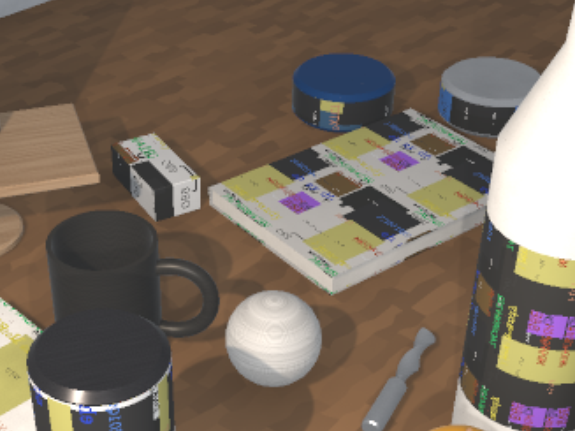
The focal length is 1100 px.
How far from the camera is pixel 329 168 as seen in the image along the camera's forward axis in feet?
2.741

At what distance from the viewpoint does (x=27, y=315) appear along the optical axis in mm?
701

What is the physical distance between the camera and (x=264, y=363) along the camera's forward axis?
62.1 cm

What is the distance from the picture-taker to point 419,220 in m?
0.778

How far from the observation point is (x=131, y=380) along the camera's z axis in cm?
47.4

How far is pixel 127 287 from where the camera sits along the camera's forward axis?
2.030ft

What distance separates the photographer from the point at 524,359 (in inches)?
21.57

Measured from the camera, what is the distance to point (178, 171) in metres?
0.803
